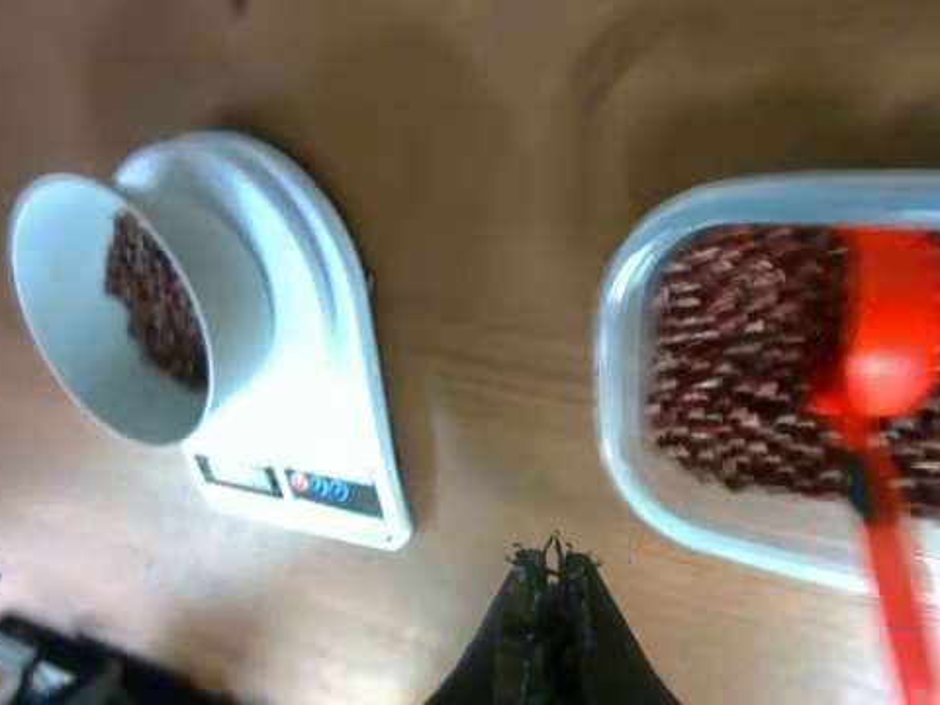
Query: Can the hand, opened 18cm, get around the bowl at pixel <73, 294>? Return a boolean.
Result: true
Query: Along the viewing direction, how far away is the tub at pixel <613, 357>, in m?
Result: 0.195
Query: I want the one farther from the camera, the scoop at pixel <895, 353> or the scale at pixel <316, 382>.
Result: scale
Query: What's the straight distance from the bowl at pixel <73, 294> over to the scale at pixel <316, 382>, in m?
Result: 0.124
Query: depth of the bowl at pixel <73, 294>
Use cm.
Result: 30.3
